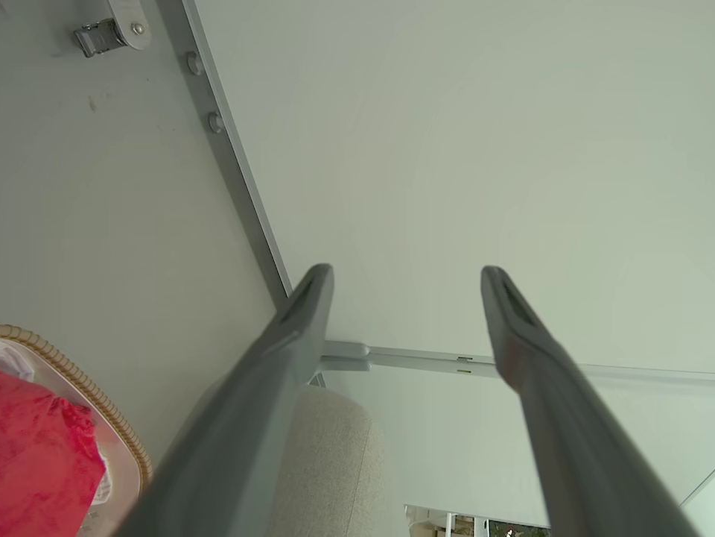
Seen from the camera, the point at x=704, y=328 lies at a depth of 63.7 centimetres.
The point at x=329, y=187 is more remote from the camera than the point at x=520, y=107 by 18.0 centimetres.
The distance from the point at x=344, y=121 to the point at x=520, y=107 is 27.4 centimetres.
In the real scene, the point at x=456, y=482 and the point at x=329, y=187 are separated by 124.2 centimetres, point to point.
